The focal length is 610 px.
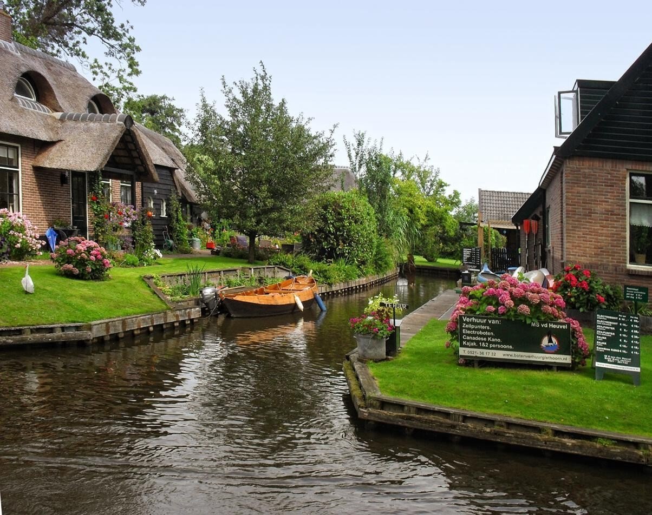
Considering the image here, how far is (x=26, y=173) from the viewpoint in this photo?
2164 centimetres

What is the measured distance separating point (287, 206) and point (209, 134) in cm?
489

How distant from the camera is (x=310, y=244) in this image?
103 feet

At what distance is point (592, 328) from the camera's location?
13.0m

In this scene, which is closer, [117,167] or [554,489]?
[554,489]

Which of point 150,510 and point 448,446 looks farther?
point 448,446

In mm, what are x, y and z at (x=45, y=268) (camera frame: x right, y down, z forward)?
(-8233, 326, 17844)

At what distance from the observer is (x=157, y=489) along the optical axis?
677cm

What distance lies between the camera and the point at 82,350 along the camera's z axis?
13805 millimetres

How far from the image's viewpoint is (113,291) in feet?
55.9

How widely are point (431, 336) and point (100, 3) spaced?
112ft

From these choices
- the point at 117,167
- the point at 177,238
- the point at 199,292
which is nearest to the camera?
the point at 199,292

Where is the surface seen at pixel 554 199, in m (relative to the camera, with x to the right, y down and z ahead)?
(6.24, -1.57, 16.56)

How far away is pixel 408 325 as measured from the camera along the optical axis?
1466cm

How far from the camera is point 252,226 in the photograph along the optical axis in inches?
1090

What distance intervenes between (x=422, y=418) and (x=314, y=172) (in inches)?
851

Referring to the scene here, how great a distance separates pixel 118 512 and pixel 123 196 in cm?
2467

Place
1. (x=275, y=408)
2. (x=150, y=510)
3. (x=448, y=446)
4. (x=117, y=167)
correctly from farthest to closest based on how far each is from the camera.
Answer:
(x=117, y=167) > (x=275, y=408) > (x=448, y=446) > (x=150, y=510)

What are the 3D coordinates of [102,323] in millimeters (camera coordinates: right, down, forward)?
(-5383, 1595, 14602)

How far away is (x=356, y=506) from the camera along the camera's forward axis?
21.2 feet

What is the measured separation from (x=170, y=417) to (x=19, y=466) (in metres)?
2.47

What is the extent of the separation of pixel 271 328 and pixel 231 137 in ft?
44.0

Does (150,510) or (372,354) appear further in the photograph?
(372,354)
